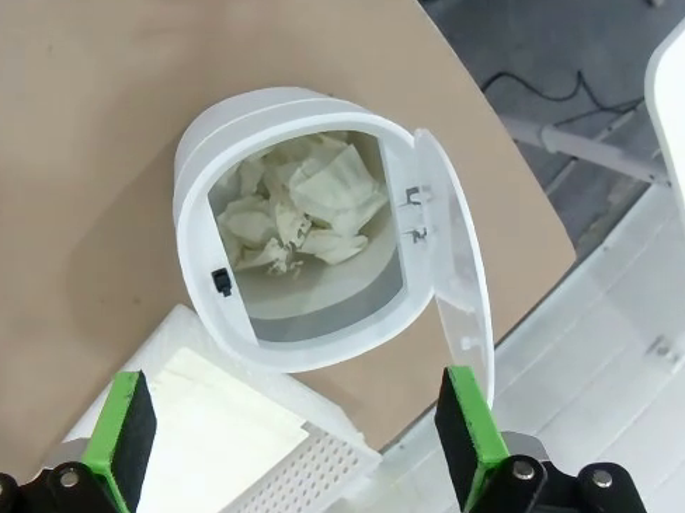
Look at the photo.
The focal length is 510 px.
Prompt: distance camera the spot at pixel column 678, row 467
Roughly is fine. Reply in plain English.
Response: Estimated at 41 inches.

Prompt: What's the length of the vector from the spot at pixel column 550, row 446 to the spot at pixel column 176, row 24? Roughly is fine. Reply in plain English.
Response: Just about 57 inches.

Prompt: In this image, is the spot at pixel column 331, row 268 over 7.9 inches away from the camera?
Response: yes

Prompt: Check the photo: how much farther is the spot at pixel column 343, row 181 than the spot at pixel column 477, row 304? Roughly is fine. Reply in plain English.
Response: Something like 6 inches.

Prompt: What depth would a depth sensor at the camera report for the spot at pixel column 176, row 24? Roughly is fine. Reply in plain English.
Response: The spot at pixel column 176, row 24 sits about 12 inches away.

